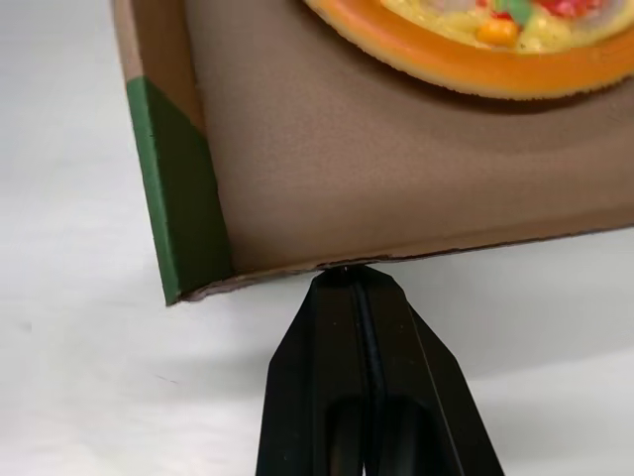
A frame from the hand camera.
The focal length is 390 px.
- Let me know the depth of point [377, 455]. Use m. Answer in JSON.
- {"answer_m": 0.062}
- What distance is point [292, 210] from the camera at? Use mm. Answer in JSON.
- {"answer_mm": 127}
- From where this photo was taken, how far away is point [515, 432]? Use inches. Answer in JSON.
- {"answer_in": 4.9}
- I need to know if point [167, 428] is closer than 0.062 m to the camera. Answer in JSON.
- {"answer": false}
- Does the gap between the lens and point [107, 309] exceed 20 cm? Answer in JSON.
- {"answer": false}
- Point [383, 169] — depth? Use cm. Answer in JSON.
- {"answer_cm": 12.9}
